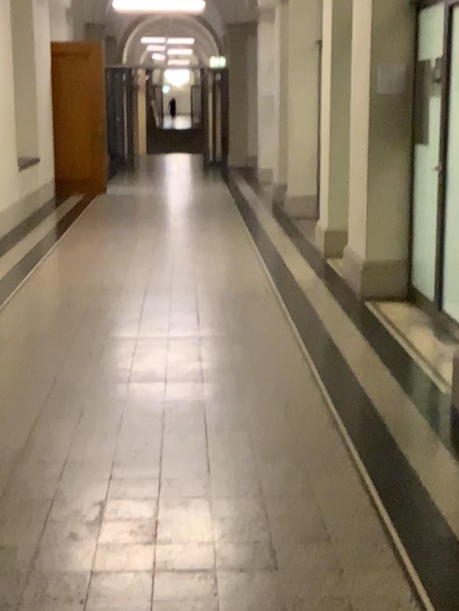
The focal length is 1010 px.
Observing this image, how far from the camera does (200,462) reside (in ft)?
13.9

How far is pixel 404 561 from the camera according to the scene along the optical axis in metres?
3.36

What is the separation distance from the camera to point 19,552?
11.2 ft

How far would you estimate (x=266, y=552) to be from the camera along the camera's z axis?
135 inches
